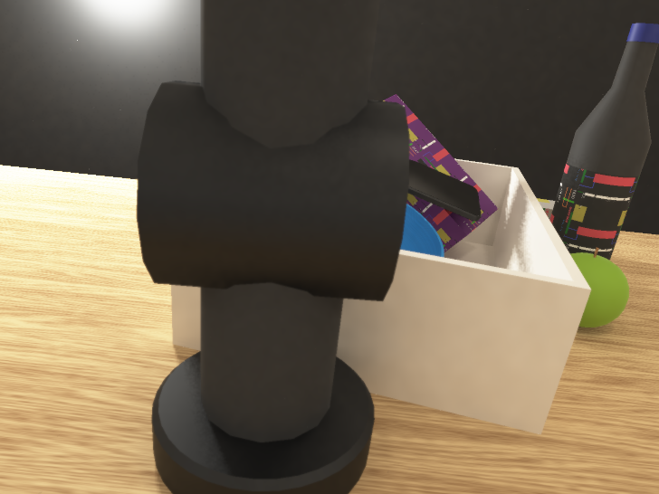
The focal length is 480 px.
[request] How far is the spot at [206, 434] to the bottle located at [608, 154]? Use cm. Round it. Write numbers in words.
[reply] Forty-nine centimetres.
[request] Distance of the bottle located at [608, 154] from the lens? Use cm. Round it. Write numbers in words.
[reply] Fifty-two centimetres.
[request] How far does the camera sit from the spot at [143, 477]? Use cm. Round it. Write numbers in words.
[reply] Twenty-eight centimetres.
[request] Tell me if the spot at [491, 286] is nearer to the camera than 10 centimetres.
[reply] Nope.
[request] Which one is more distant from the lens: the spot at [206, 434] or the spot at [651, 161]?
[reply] The spot at [651, 161].
